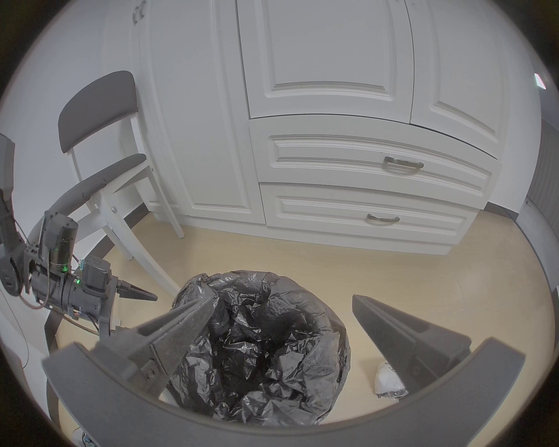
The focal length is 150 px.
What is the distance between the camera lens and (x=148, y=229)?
767mm

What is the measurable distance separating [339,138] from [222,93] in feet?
1.068

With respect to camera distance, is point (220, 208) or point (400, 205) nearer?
point (400, 205)

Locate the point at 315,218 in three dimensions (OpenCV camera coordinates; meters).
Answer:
(0.120, -0.018, 0.501)

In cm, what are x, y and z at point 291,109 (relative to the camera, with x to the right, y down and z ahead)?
(2.8, -27.2, 30.6)

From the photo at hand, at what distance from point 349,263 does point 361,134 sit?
1.350 feet

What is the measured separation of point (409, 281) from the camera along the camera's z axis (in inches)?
15.99

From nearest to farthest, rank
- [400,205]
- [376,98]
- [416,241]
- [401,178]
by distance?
[376,98], [401,178], [400,205], [416,241]

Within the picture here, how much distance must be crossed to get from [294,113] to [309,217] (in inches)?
12.50

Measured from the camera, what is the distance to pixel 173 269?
535mm

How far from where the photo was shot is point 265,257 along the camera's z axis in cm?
56.1

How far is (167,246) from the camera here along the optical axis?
2.097 ft

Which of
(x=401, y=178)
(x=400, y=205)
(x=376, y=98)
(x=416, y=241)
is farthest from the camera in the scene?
(x=416, y=241)

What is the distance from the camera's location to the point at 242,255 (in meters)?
0.575

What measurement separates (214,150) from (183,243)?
1.551ft

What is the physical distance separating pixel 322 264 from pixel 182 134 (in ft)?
2.168

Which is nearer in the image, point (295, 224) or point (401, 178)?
point (401, 178)

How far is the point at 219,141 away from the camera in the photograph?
15.81 inches

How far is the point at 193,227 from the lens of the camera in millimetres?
739

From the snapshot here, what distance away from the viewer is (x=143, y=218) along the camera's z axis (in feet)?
2.888

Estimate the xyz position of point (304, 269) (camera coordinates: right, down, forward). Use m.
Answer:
(0.085, 0.158, 0.506)

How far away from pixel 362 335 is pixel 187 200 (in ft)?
2.646

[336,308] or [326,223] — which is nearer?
[336,308]
